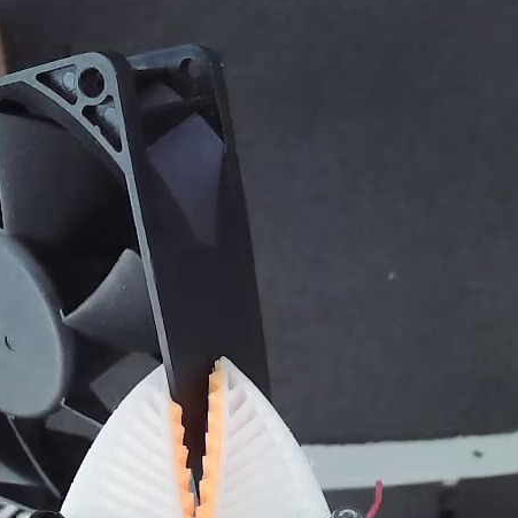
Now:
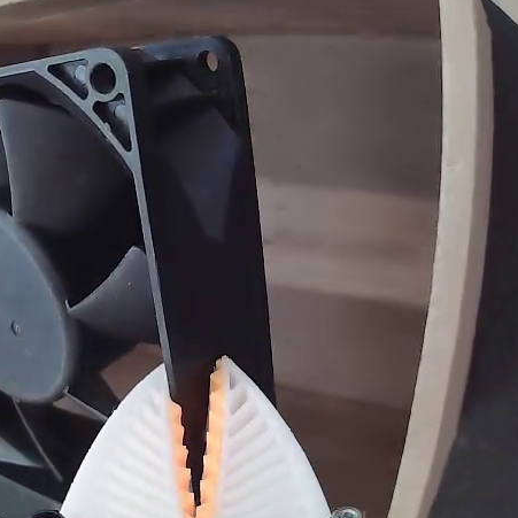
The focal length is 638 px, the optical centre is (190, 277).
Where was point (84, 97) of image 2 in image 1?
moved
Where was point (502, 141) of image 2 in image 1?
[12, 58]
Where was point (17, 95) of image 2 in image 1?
moved
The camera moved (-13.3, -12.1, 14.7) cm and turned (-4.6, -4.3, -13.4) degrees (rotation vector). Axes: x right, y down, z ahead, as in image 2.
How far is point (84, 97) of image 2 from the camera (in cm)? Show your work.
Match in image 1: it moved, so can't triangulate
Depth ≈ 11.8 cm
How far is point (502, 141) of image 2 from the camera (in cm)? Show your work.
Match in image 1: (12, 58)
Lens distortion: too large to triangulate
Depth ≈ 16.3 cm
